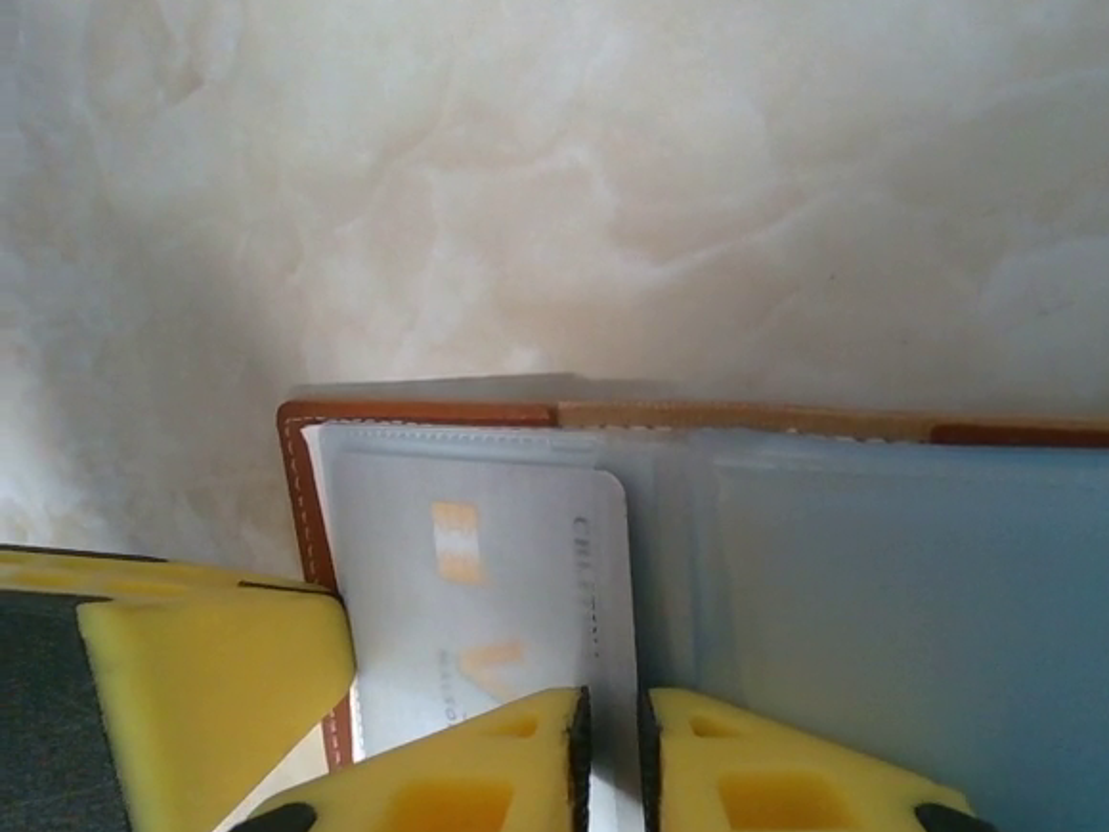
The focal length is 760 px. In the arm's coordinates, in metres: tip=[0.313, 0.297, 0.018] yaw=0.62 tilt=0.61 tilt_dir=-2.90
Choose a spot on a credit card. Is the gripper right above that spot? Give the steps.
Credit card: pixel (488, 586)
Going straight down, the gripper lands at: (617, 724)
Error right in the picture ≈ -0.020 m
Error up in the picture ≈ 0.015 m
Picture right, in the arm's axes = (cos(yaw), sin(yaw)) = (cos(0.62), sin(0.62)) = (0.814, 0.581)
Picture up, in the arm's axes = (-sin(yaw), cos(yaw)) = (-0.581, 0.814)
Move = error right × picture right + error up × picture up = -0.020 × (0.814, 0.581) + 0.015 × (-0.581, 0.814) = (-0.025, 0.001) m
Target = tip + move = (0.313, 0.297) + (-0.025, 0.001) = (0.288, 0.298) m
Length of the move = √((-0.025)² + 0.001²) = 0.025 m
Lined up (within 0.02 m)? 0.025 ≥ 0.02, so no
